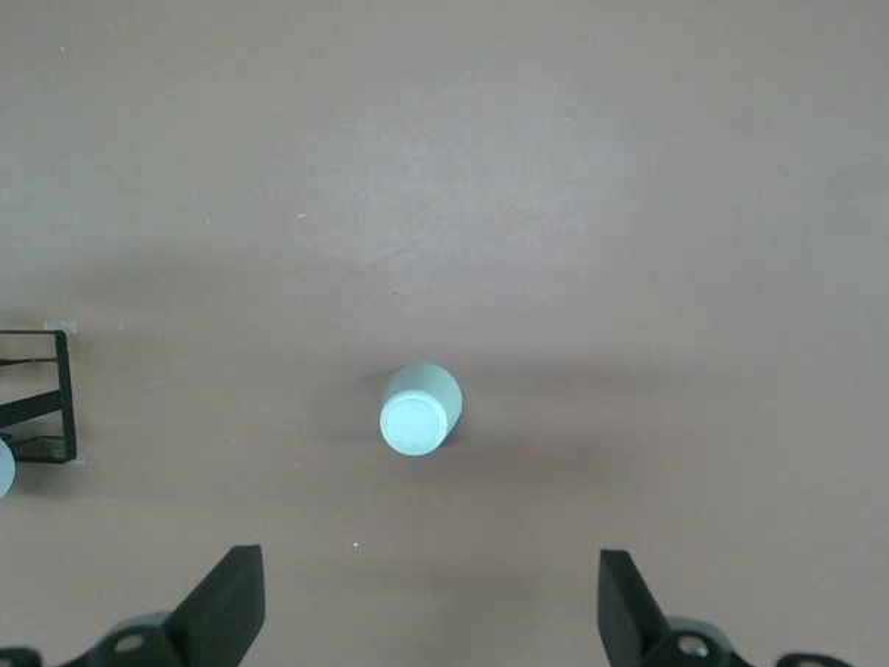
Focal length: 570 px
> Ignoring left-right and up-down, how far ahead of the fingers along the gripper's axis is the light blue cup at pixel <420, 413>? Report lengths in centimetres. Return JSON.
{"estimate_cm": 30.4}
> In the left-right direction, how far is the light blue cup at pixel <420, 413> from the fingers? Report lengths in centimetres. Return JSON. Use signs: + is right.
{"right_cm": -3.1}
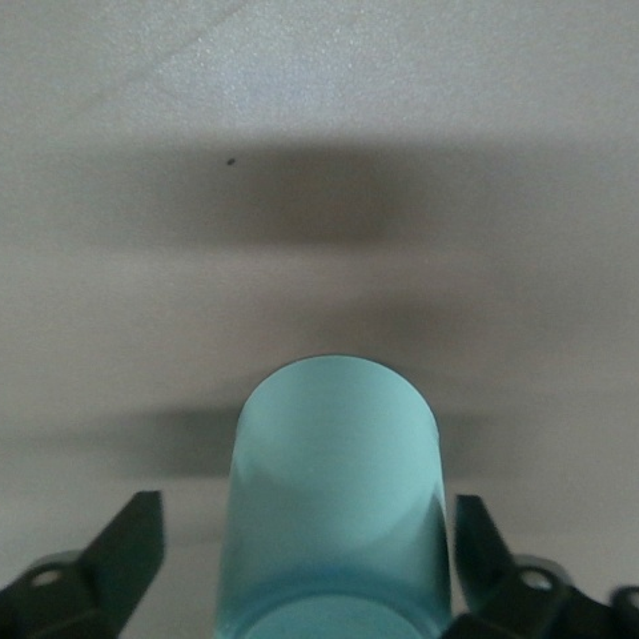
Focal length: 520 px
> In the left-right direction, how far is the light blue cup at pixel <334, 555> from the fingers? Report lengths in centimetres. Return JSON. Positive means right.
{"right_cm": 0.8}
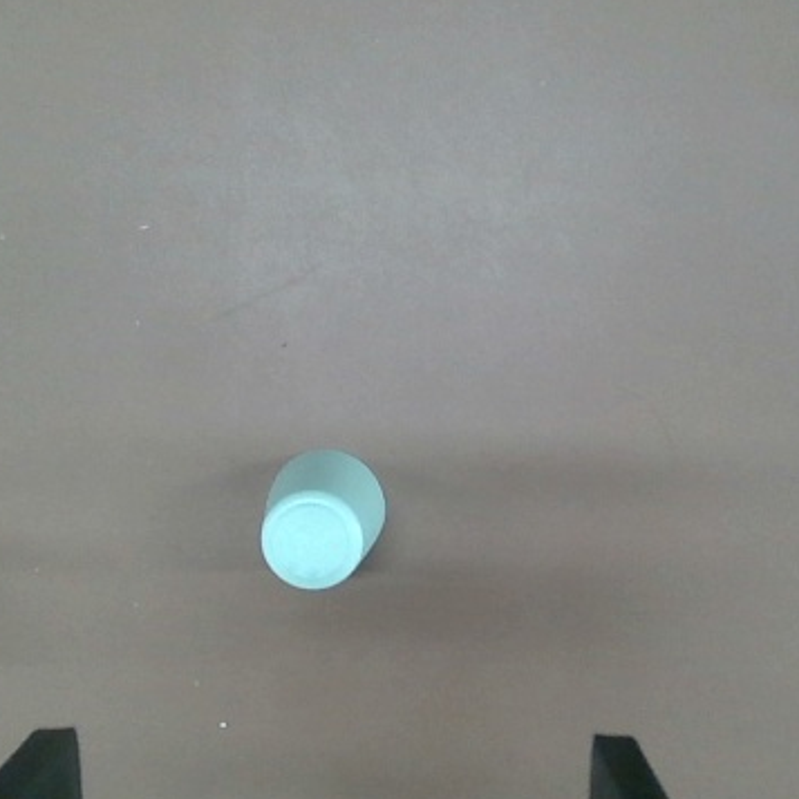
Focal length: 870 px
> In the left-right direction, how far is the light blue cup at pixel <323, 520> from the fingers? Report lengths in centimetres. Return JSON. Count right as positive.
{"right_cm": -2.9}
